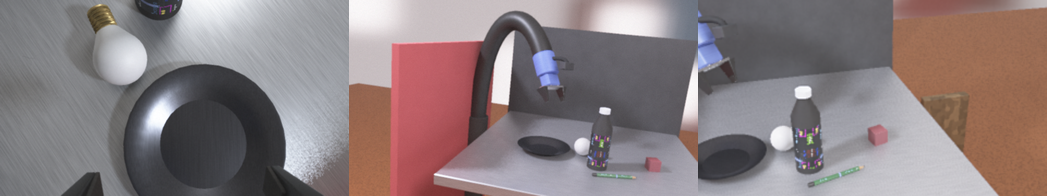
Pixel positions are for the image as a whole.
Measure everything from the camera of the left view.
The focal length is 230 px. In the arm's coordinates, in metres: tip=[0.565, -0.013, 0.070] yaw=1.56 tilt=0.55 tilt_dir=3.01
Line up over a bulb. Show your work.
Bulb: at (115, 49)
Where the gripper would land: (166, 152)
Error right in the picture ≈ -0.047 m
Error up in the picture ≈ 0.101 m
Picture right, in the arm's axes = (cos(yaw), sin(yaw)) = (cos(1.56), sin(1.56)) = (0.011, 1.000)
Picture up, in the arm's axes = (-sin(yaw), cos(yaw)) = (-1.000, 0.011)
Move = error right * picture right + error up * picture up = -0.047 * (0.011, 1.000) + 0.101 * (-1.000, 0.011) = (-0.102, -0.046) m
New position = tip + move = (0.565, -0.013) + (-0.102, -0.046) = (0.463, -0.059) m
Length of the move = sqrt((-0.102)^2 + (-0.046)^2) = 0.112 m
Lined up before the move (within 0.02 m)? 0.112 >= 0.02, so no
